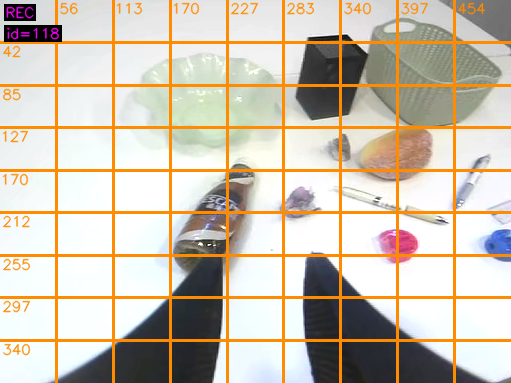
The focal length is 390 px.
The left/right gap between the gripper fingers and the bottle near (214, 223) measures 4.7 cm to the left.
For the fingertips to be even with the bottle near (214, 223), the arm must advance 25.9 cm.
